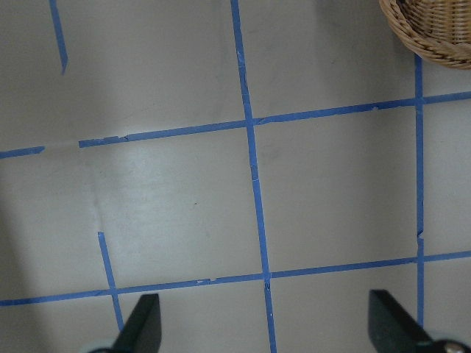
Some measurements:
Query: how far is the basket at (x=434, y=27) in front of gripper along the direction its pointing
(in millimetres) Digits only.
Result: 307
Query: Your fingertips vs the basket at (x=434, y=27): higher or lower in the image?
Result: lower
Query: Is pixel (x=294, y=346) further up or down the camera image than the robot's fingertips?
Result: down
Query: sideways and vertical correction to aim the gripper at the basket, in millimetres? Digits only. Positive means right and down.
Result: 242, -218
